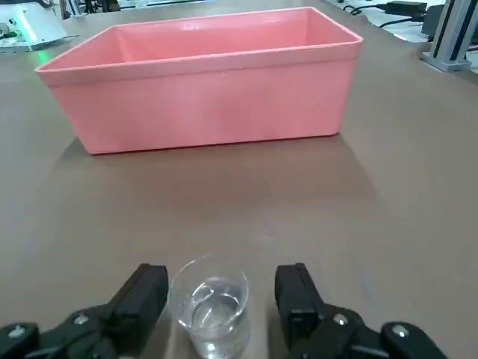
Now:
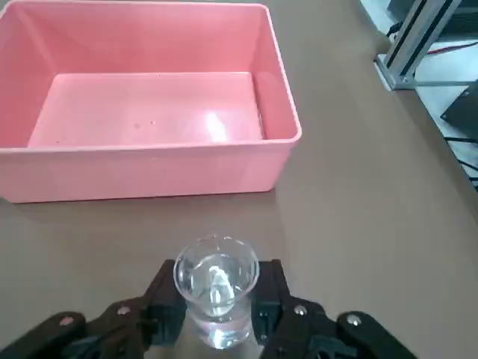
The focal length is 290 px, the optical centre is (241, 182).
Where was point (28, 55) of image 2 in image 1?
hidden
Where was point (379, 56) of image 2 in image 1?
[424, 53]
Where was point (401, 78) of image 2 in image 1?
[452, 62]
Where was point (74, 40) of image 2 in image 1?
[154, 53]
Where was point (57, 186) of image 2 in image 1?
[134, 124]
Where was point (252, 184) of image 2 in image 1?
[316, 122]
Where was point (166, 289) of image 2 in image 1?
on the gripper
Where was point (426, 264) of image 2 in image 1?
out of view
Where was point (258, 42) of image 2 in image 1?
[306, 39]
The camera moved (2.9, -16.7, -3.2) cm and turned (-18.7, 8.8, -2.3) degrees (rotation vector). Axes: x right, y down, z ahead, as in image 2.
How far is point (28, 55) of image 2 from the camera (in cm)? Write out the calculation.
Match in image 1: hidden, so can't triangulate
Depth by eye ≈ 36.9 cm
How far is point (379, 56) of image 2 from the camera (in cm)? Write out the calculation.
Match in image 1: (424, 53)
Lens distortion: small
Without the rotation = (424, 53) rotated by (18.7, -8.8, 2.3) degrees = (406, -56)
Parallax in y = -56 − 56 = -112 px
Pixels from centre = -56 − 182 = -238 px
Depth = (focal length × move down − pixels from centre × move ahead) ÷ parallax = (290 × (-16.7) − (-238) × (-3.2)) ÷ (-112) = (-4843 − 761.6) ÷ (-112) = -5604.6 ÷ (-112) = 50.0 cm
